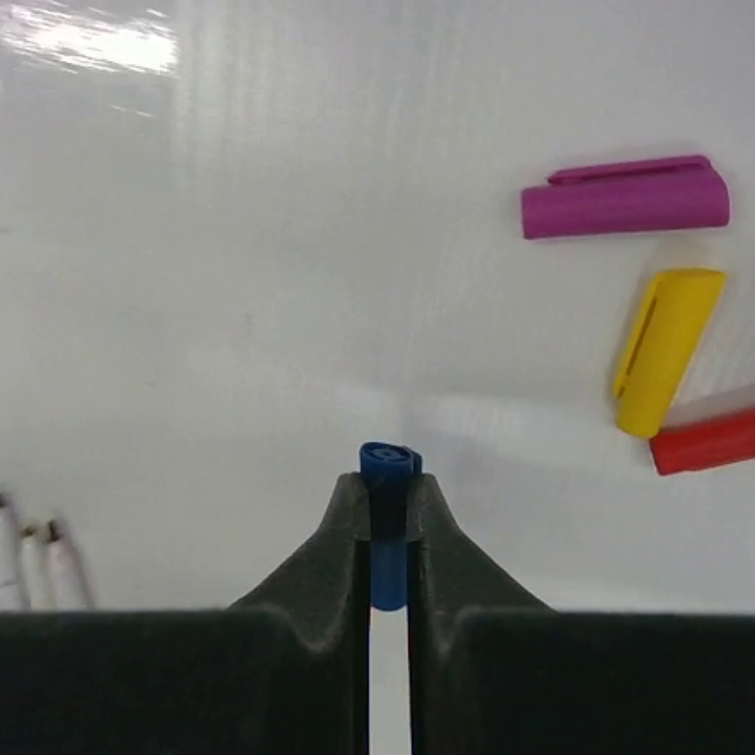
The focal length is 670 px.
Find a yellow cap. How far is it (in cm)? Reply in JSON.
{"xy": [665, 349], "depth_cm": 14.9}
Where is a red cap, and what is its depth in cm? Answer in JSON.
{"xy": [743, 432], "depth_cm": 15.8}
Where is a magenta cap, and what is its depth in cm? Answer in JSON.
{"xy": [624, 196], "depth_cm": 13.6}
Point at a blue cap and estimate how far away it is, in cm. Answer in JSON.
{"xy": [386, 468], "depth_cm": 13.8}
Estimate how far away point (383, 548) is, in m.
0.125
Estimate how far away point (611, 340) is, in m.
0.159
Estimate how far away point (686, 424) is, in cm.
16.6
